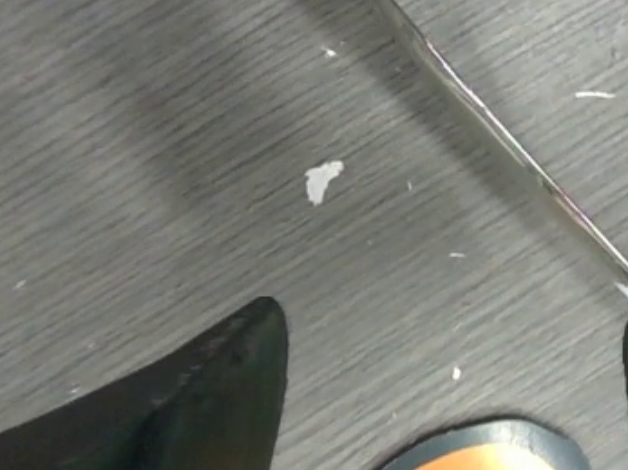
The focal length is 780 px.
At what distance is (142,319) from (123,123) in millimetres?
43

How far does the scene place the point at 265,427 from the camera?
13.7cm

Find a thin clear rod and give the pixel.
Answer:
[442, 71]

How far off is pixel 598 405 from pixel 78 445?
0.531ft

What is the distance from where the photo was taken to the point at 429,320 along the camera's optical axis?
188mm

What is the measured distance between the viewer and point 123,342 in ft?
0.586

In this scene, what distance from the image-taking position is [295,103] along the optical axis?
0.163 metres

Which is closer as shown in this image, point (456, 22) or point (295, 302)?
point (456, 22)

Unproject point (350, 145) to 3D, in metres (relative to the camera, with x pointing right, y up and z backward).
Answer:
(0.008, 0.019, -0.168)

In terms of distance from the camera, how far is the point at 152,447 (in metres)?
0.090

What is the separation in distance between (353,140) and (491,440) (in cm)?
9.2

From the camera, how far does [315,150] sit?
16.7cm

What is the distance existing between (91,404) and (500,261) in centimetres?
11.1

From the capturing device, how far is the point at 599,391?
0.206 meters

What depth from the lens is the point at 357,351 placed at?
0.620 ft

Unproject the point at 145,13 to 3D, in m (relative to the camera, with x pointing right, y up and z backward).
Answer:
(-0.030, 0.041, -0.152)

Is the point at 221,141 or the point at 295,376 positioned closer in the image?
the point at 221,141
